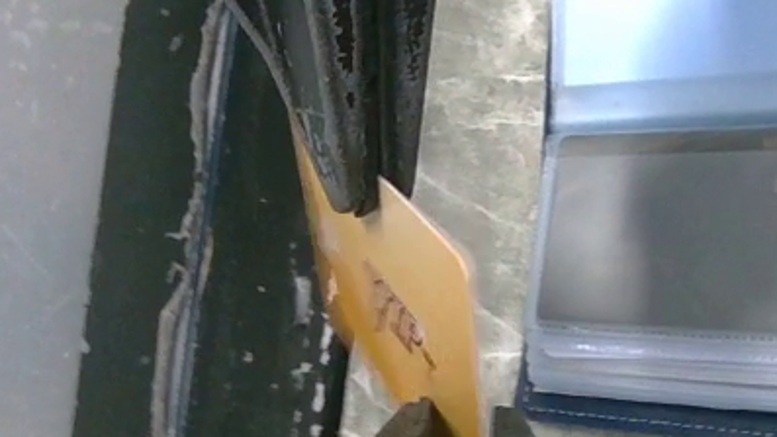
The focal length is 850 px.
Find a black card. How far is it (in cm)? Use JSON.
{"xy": [715, 236], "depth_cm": 21.6}
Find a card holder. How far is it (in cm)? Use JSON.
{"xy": [760, 34], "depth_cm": 21.8}
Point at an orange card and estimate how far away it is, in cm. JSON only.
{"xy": [398, 285], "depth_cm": 14.2}
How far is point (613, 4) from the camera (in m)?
0.234
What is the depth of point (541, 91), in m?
0.262
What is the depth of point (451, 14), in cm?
27.8
